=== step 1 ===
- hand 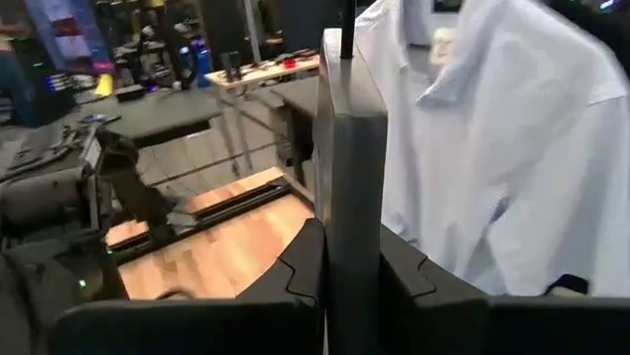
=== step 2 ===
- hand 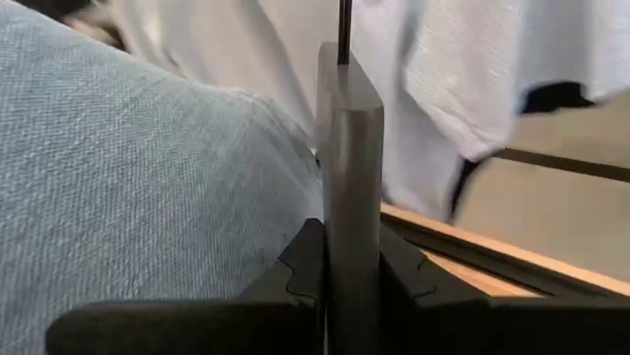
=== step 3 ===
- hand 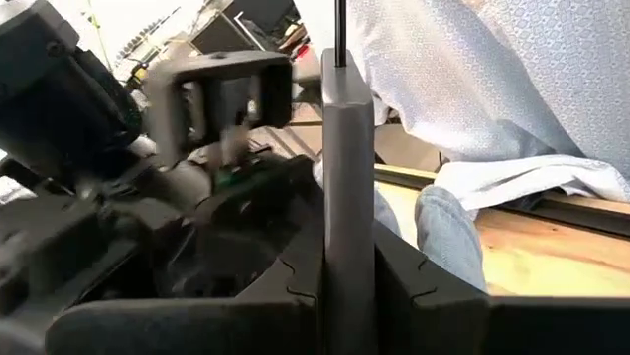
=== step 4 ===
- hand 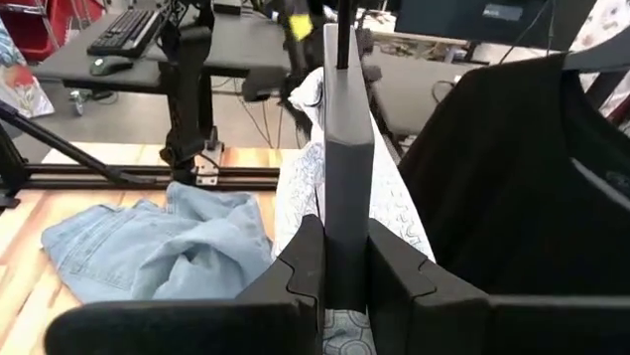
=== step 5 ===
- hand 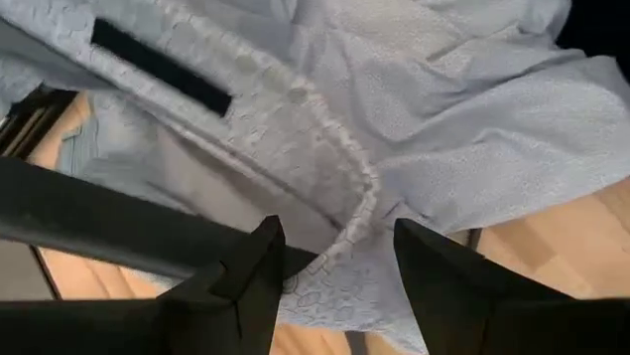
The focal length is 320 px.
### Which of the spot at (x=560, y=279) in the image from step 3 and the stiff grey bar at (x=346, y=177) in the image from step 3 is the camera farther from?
spot at (x=560, y=279) in the image from step 3

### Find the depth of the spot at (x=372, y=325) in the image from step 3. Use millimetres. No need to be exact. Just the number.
81

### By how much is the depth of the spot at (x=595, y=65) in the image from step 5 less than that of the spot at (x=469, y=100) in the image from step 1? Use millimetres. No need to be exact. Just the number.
152

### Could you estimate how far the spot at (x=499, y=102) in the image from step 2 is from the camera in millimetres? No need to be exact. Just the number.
276

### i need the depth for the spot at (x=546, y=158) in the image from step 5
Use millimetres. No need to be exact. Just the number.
327

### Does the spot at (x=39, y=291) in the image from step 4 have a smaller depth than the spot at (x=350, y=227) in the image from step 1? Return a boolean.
False

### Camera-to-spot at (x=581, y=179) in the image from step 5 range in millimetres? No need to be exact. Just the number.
316

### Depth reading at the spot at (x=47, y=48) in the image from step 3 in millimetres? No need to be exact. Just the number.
136

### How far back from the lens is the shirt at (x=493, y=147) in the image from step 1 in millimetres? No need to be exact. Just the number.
446

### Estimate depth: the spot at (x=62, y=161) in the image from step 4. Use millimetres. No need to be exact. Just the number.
800

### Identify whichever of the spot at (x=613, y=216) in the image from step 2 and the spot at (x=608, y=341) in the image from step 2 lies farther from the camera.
spot at (x=613, y=216) in the image from step 2

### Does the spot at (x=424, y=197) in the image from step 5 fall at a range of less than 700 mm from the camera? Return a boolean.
True

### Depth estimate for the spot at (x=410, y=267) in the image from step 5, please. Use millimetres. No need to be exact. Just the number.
93

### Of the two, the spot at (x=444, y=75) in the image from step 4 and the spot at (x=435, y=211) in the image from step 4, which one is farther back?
spot at (x=444, y=75) in the image from step 4

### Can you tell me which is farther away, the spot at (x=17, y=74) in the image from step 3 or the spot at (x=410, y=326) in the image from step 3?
spot at (x=17, y=74) in the image from step 3

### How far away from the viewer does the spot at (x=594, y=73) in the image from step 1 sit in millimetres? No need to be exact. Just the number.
340

